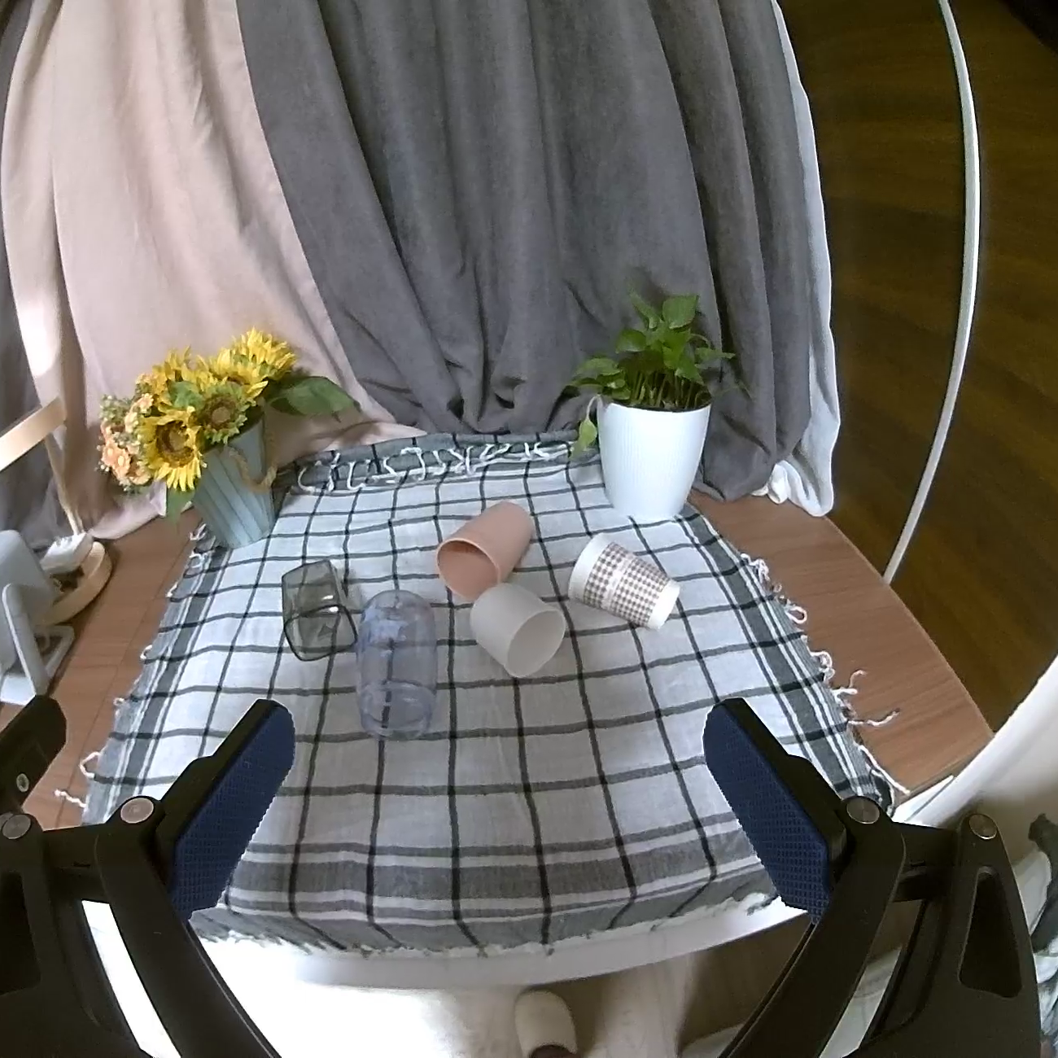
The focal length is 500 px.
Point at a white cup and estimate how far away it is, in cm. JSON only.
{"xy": [515, 626], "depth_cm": 40.0}
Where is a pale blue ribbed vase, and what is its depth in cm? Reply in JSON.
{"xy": [239, 512], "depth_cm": 59.4}
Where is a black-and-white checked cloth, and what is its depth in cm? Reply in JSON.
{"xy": [556, 806], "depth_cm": 33.2}
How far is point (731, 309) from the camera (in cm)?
51.0
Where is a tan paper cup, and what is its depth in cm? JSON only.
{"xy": [488, 545], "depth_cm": 48.2}
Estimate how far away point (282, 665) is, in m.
0.456
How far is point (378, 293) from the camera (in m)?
0.558
